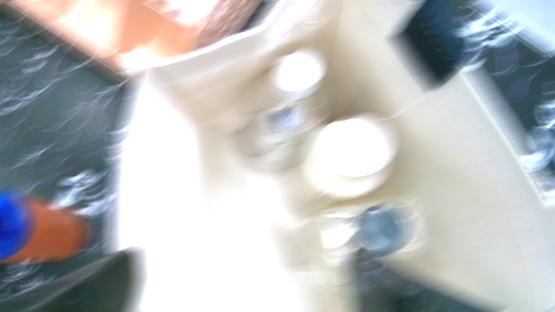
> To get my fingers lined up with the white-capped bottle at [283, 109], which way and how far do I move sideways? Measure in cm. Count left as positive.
-2.7
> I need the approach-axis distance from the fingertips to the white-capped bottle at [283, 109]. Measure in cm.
19.0
